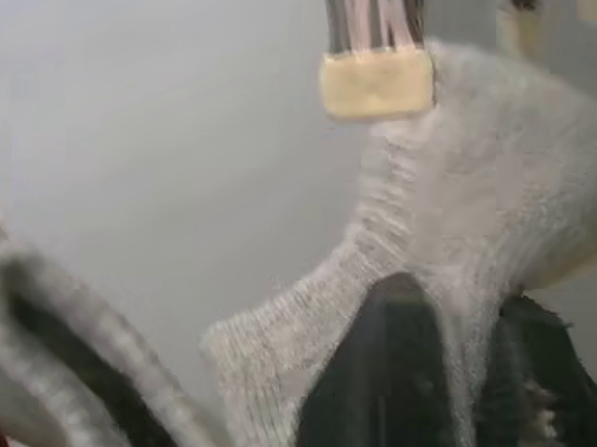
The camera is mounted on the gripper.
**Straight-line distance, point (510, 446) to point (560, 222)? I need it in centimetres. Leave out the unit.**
4.1

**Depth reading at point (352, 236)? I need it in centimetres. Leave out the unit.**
10.5

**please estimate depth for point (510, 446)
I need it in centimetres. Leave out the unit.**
6.7

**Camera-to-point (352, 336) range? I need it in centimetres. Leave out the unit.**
7.8

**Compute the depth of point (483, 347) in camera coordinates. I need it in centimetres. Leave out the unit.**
8.1

